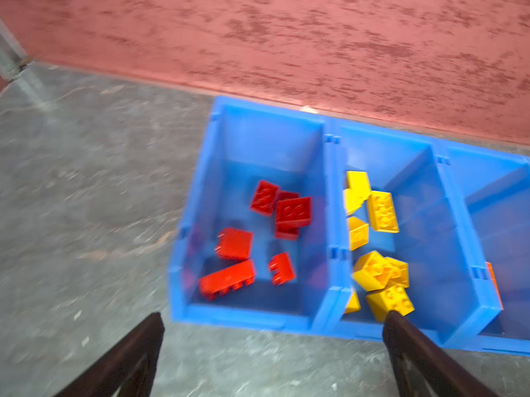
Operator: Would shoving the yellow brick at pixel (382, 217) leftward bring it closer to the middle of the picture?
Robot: yes
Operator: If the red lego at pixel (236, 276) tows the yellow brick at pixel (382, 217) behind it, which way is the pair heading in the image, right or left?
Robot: left
